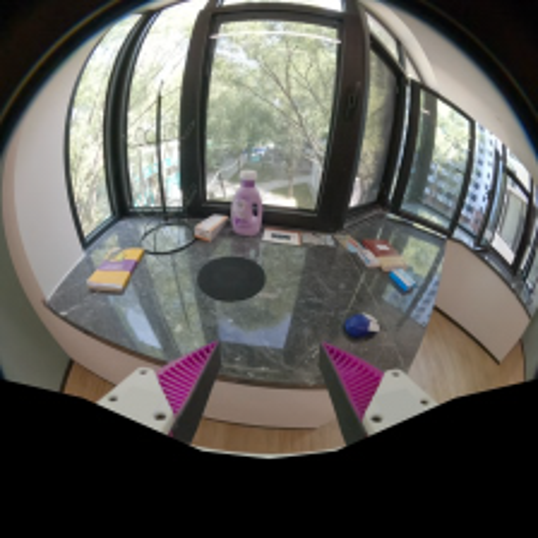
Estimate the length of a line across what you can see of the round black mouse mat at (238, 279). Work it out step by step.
Physical span ≈ 21.6 cm
Opposite edges: (198, 279), (265, 279)
Span in pixels = 265 − 198 = 67 px
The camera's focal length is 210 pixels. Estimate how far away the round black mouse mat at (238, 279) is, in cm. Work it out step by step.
Depth = focal length × physical span ÷ span in pixels = 210 × 21.6 ÷ 67 = 67.7 cm
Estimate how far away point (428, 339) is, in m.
1.425
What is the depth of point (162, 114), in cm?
65.9
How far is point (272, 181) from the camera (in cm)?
90.0
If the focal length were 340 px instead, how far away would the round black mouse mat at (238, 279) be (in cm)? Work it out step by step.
Depth = focal length × physical span ÷ span in pixels = 340 × 21.6 ÷ 67 = 109.6 cm
